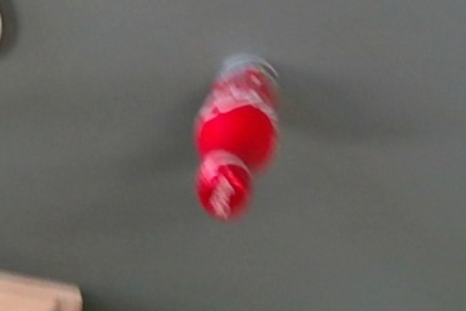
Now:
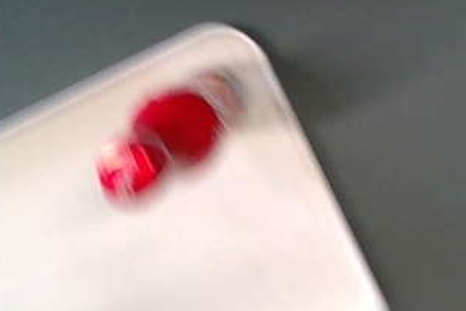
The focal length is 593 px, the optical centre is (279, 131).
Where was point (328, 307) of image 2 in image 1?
out of view
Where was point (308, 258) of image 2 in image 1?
out of view
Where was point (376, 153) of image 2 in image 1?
out of view
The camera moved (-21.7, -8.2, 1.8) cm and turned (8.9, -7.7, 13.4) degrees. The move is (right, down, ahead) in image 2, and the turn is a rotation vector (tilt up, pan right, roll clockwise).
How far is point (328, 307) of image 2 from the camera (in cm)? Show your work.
Match in image 1: out of view, so can't triangulate
Depth by eye ≈ 46.5 cm
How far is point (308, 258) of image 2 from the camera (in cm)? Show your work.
Match in image 1: out of view, so can't triangulate
Depth by eye ≈ 45.6 cm
